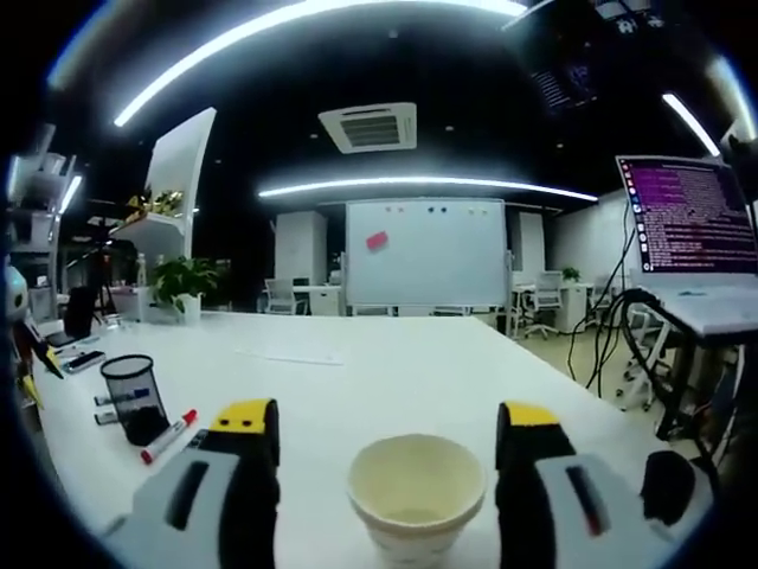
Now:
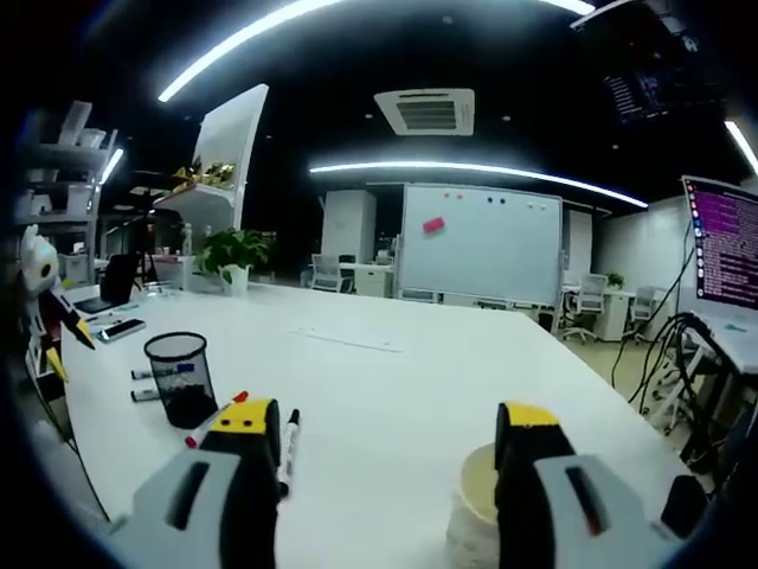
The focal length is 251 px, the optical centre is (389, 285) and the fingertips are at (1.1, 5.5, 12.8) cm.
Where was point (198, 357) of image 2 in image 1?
[146, 376]
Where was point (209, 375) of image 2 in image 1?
[159, 396]
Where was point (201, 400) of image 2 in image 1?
[156, 420]
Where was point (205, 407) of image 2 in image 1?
[158, 425]
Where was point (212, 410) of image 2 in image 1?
[164, 427]
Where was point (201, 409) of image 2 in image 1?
[155, 427]
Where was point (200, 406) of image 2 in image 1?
[154, 425]
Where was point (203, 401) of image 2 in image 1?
[157, 421]
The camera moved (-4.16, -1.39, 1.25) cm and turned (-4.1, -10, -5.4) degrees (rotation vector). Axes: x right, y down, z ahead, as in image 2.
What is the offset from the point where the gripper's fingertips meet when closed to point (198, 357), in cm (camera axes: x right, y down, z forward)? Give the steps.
In image 1: (146, 376)
Lens distortion: too large to triangulate
Depth by eye ≈ 20.7 cm
Right of the camera ≈ -21.1 cm
Down from the camera ≈ 8.0 cm
Offset = (right, down, depth) − fingertips = (-21.1, 8.0, 20.7) − (1.1, 5.5, 12.8) = (-22.2, 2.5, 7.9) cm
Between the fingers? no
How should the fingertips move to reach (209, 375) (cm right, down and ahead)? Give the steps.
In image 1: (159, 396)
Lens distortion: too large to triangulate
Depth by eye ≈ 23.3 cm
Right of the camera ≈ -22.2 cm
Down from the camera ≈ 11.1 cm
Offset = (right, down, depth) − fingertips = (-22.2, 11.1, 23.3) − (1.1, 5.5, 12.8) = (-23.3, 5.6, 10.5) cm
Between the fingers? no
